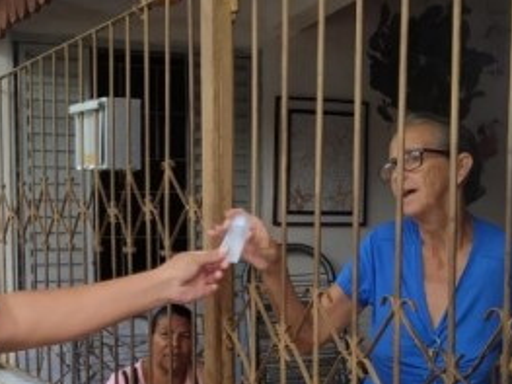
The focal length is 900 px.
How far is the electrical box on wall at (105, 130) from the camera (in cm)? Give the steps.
Edges: (104, 97), (104, 171)
True span: about 22.8 cm
Span in the image = 171 - 97 = 74 px
Distance = focal length * true span / span in the image = 900 * 22.8 / 74 = 277.3 cm
